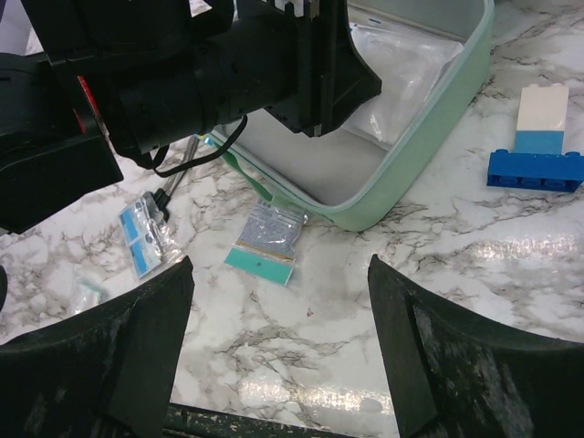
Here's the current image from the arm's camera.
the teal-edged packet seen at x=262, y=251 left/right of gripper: left
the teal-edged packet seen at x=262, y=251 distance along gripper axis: 144 mm
